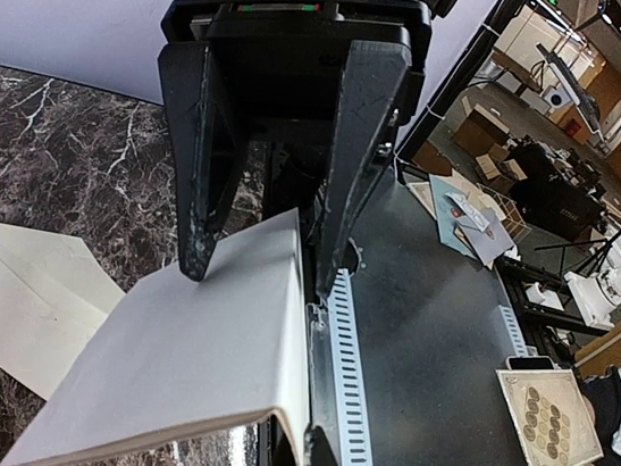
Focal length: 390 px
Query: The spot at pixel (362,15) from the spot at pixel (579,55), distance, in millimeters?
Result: 5859 millimeters
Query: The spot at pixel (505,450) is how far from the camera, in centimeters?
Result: 44.1 centimeters
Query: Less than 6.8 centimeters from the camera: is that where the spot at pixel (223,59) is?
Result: no
